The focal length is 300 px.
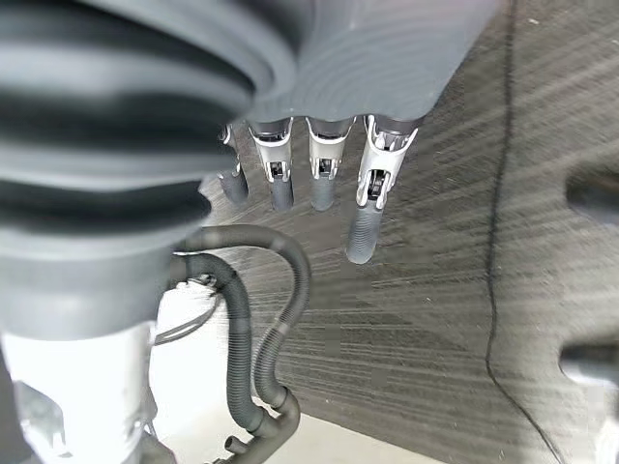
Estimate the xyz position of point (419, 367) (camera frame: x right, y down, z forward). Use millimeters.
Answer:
(294, 280, 712)

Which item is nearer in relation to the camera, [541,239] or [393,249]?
[541,239]

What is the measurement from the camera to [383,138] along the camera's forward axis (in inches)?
4.67

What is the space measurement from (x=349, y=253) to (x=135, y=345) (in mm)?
111

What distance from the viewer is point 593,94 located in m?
0.409

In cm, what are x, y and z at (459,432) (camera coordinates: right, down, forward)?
(37.3, 41.4, 68.1)

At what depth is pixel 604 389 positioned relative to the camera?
1.590 ft

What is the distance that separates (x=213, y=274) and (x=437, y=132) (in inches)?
18.40

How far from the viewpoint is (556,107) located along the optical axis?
0.439 m

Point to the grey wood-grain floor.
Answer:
(541,222)

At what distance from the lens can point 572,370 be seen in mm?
509

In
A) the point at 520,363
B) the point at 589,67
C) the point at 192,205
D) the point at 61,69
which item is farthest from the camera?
the point at 520,363

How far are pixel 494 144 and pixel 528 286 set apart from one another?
0.250 m

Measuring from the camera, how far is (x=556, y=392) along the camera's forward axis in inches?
21.05

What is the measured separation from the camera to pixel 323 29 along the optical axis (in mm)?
61

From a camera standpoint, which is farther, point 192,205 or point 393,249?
point 393,249

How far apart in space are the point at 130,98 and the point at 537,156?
59.8cm

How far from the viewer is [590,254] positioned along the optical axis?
1.501ft
